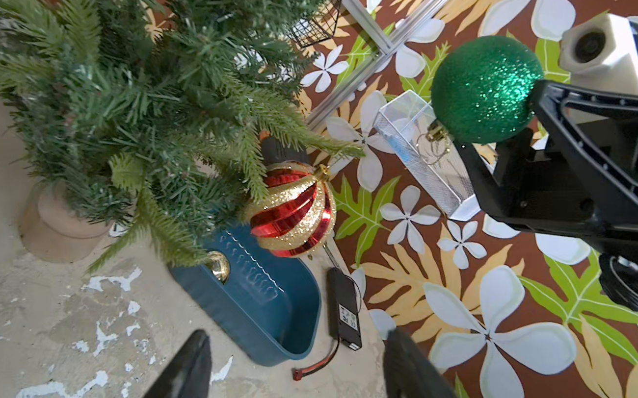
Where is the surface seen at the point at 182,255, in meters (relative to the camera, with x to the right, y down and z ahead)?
(-0.077, 0.029, 0.184)

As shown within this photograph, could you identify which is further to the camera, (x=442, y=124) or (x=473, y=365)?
(x=473, y=365)

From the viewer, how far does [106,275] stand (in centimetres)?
37.8

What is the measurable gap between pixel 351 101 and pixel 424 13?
28.6 centimetres

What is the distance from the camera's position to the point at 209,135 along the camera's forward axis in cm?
23.1

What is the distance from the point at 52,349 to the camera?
30.8 centimetres

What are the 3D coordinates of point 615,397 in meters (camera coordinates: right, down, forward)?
(0.495, 0.307, 0.619)

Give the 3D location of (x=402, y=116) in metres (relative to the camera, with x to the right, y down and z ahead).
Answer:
(0.204, -0.196, 0.817)

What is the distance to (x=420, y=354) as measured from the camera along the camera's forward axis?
0.088 m

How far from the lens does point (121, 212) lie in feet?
0.781

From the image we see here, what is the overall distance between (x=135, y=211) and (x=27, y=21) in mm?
131

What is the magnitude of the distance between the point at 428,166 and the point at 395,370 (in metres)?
0.765

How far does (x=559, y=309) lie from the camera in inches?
26.29

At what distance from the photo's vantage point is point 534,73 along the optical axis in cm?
17.1

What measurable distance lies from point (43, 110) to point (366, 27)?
0.740m

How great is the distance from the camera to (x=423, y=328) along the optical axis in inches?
31.59

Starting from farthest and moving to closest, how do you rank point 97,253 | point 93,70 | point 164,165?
point 97,253 → point 164,165 → point 93,70

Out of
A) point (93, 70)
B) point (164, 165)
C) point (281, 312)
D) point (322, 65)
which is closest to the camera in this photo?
point (93, 70)

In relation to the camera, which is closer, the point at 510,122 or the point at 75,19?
the point at 510,122

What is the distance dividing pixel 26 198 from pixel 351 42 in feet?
2.431

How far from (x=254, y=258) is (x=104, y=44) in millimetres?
414

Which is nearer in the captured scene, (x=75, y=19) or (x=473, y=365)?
(x=75, y=19)

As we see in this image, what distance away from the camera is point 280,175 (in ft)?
0.840
